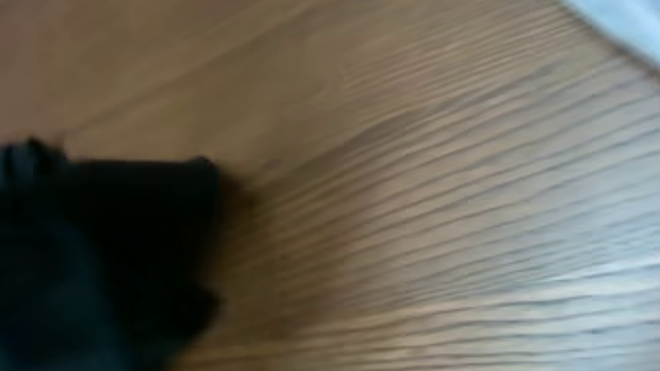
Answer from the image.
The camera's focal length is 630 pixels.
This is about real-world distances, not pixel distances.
How far off is pixel column 509, row 197 from pixel column 515, row 171?
~15 millimetres
Need to know if pixel column 509, row 197 is further from the camera than pixel column 18, row 18. Answer yes or no.
no
What is the true 3D distance from pixel column 18, row 18 to pixel column 626, row 193?
~587 millimetres
Is pixel column 290, row 33 or is pixel column 515, row 171 the farther one from the camera?
pixel column 290, row 33
Estimate how far pixel column 290, row 33 lies from pixel column 32, row 197 in the physical scene.
~215 millimetres
Hey, which is nearer the camera, pixel column 230, row 220 or pixel column 32, row 197?
pixel column 32, row 197
what is distance of pixel column 626, row 193 to the camera
~320 millimetres
